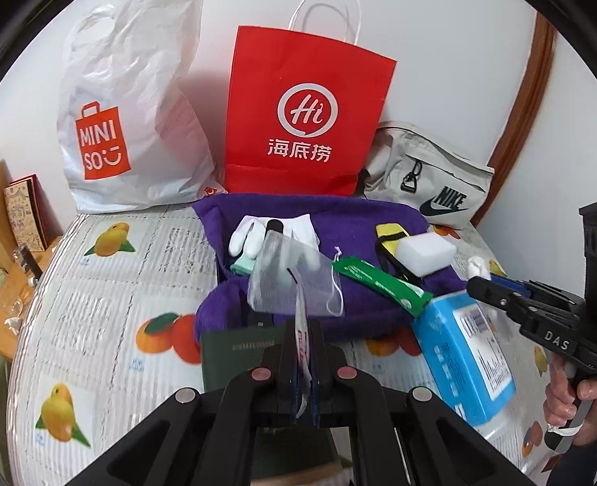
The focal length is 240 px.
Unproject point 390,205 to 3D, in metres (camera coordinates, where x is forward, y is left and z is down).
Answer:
(0.405, -0.162, -0.069)

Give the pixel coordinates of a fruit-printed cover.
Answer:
[107, 305]

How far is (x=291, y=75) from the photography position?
0.887 ft

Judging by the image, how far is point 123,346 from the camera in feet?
0.58

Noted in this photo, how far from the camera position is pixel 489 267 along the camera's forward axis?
0.42m

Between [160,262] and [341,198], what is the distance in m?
0.28

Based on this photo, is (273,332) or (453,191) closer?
(273,332)

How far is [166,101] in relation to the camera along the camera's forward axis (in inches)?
8.35

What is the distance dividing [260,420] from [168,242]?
28.3 cm

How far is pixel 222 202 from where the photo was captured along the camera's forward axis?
12.03 inches

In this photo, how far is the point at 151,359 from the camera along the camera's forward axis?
7.03 inches

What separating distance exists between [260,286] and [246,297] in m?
0.02

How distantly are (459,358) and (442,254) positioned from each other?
0.462ft

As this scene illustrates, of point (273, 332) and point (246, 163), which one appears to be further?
point (246, 163)

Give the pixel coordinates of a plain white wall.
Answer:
(442,48)

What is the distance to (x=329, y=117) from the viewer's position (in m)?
0.32

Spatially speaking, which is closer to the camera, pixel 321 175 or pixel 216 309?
pixel 216 309

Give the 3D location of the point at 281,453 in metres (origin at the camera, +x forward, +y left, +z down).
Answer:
(0.106, 0.011, 0.126)

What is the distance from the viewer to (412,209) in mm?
409
